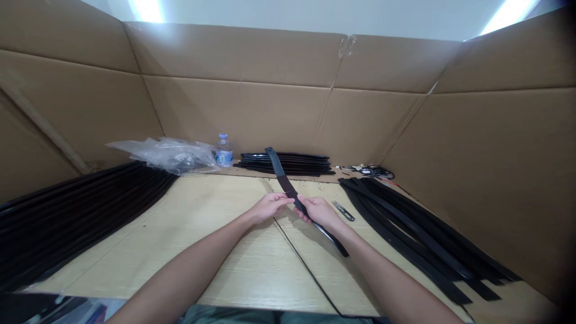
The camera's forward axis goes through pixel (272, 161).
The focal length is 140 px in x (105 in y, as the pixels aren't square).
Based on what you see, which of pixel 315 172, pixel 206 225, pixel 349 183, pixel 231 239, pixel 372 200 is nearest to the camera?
pixel 231 239

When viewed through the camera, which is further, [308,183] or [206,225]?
[308,183]

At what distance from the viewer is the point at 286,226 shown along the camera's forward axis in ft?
1.24

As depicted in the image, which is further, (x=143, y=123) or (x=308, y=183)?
(x=143, y=123)

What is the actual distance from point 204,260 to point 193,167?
423 mm

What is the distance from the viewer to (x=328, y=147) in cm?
69.0

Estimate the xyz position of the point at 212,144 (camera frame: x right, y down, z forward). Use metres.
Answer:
(-0.290, -0.109, 0.685)

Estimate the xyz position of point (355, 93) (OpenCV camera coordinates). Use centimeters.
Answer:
(30.8, -33.9, 53.0)

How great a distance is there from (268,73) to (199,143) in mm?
475

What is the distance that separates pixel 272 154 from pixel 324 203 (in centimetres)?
22.7

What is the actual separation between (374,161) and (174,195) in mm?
897

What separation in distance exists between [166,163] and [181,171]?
0.06 meters

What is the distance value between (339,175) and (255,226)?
0.48 meters

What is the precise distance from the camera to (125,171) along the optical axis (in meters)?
0.44

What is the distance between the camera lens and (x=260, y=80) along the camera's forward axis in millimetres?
523

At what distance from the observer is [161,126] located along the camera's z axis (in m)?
0.66

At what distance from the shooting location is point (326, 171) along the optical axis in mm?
664

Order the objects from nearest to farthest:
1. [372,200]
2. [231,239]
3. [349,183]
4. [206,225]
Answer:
[231,239] < [206,225] < [372,200] < [349,183]

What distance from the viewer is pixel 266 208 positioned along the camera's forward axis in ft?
1.10

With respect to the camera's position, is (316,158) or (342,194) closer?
(342,194)

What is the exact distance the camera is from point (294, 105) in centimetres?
57.2

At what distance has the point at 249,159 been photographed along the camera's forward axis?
636 millimetres

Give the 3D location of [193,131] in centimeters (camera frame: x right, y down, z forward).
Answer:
(-37.2, -18.8, 66.6)
